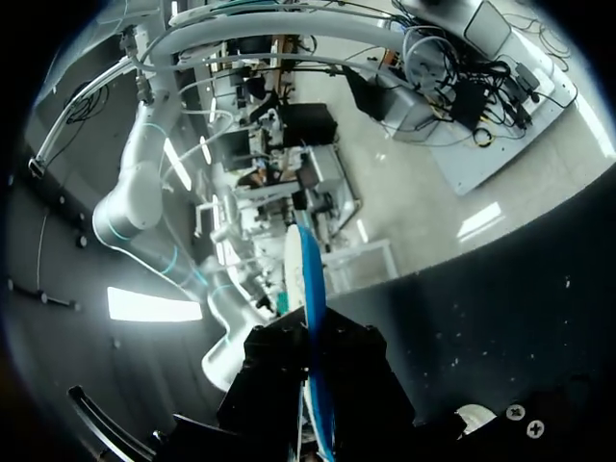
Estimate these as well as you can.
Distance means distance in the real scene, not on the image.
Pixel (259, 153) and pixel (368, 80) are 1.6 metres apart.
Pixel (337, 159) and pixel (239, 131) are 1.0 metres apart.
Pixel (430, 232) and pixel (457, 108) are 0.7 metres apart.
